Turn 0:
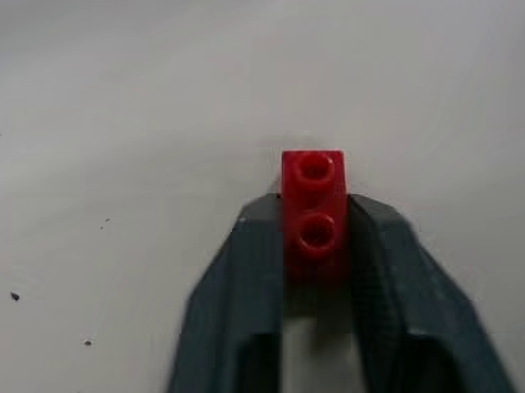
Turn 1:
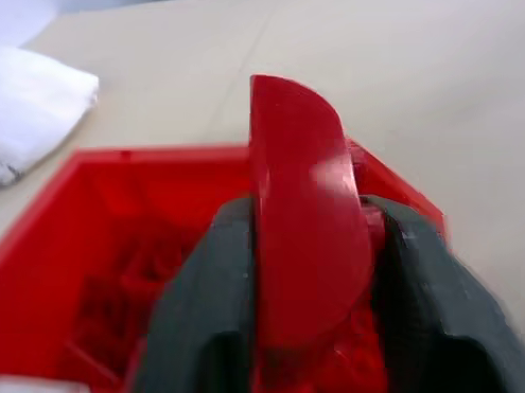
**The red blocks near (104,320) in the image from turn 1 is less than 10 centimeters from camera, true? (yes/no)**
no

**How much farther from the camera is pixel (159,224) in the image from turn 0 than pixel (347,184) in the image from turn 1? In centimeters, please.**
3.1

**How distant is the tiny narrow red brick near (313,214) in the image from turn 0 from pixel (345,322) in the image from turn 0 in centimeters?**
2.4

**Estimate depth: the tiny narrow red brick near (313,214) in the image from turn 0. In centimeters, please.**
8.9

